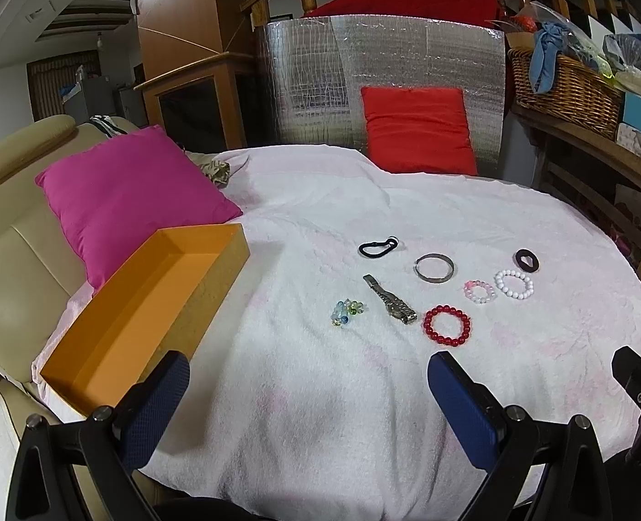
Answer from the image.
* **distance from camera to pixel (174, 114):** 91.6 centimeters.
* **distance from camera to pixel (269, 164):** 74.7 centimeters.
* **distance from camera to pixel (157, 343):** 33.0 centimeters.
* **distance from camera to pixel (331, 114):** 106.3 centimeters.
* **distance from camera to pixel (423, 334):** 31.2 centimeters.
